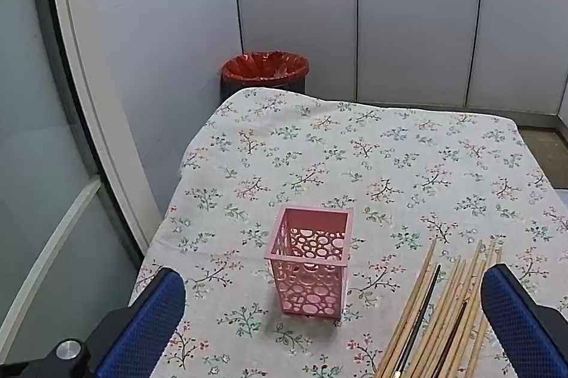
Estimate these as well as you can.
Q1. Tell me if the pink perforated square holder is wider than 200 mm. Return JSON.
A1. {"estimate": false}

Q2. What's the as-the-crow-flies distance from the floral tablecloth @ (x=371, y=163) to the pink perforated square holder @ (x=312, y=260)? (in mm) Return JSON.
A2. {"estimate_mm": 311}

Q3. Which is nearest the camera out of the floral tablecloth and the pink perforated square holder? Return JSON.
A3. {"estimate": "pink perforated square holder"}

